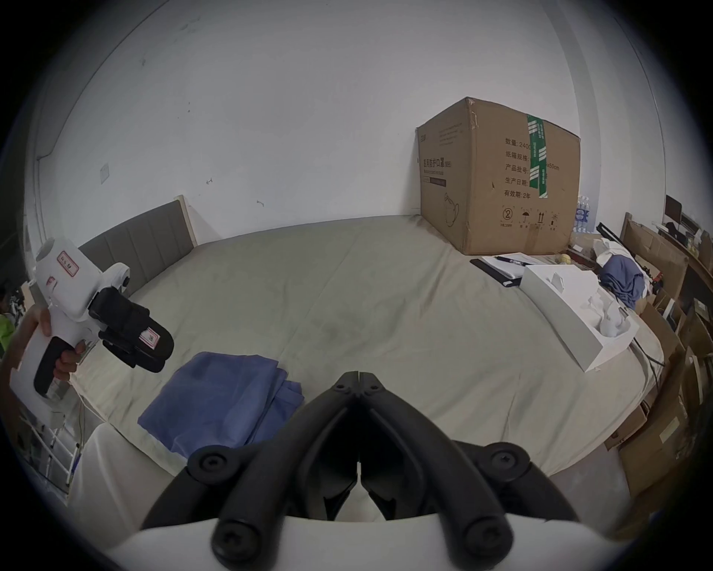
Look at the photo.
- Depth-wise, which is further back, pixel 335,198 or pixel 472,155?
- It's pixel 335,198.
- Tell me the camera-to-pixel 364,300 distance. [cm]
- Around 45 centimetres.
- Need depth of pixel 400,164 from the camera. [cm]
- About 101 centimetres.
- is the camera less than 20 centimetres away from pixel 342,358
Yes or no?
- No.
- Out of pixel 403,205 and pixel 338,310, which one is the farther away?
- Pixel 403,205, by depth.
